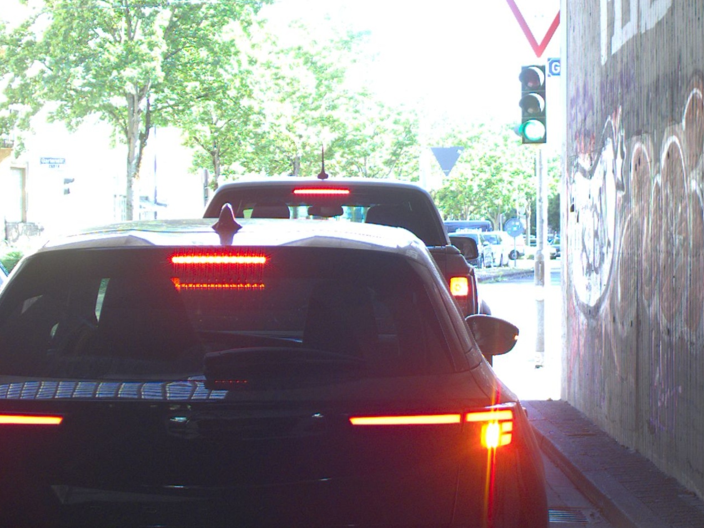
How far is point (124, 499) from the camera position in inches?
182

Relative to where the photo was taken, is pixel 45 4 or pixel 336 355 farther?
pixel 45 4

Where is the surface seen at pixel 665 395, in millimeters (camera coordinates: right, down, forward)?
(1889, 790, 11445)

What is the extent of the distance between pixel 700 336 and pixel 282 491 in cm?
609

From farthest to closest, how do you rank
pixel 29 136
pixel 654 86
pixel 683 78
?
pixel 29 136 → pixel 654 86 → pixel 683 78

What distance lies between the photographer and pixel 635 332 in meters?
12.7

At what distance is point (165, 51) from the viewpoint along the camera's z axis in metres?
54.0

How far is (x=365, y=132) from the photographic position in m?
78.0

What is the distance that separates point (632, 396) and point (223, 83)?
160ft

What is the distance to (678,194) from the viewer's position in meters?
11.0

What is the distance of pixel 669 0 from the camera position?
11.3 meters

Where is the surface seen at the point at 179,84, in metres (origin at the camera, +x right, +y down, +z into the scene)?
(-5.37, -5.52, 59.08)

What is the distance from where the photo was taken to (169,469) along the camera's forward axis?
15.0 ft

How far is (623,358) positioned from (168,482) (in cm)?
891

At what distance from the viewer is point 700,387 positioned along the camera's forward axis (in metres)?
10.3

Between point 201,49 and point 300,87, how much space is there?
21.8 ft

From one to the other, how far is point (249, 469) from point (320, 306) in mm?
675

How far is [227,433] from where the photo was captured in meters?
4.55

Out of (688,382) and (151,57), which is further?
(151,57)

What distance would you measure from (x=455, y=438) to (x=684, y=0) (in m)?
6.60

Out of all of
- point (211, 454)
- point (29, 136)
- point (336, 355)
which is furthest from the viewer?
point (29, 136)

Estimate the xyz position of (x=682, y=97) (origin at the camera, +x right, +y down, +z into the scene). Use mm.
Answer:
(1900, -949, 10889)

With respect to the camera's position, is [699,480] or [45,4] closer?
[699,480]
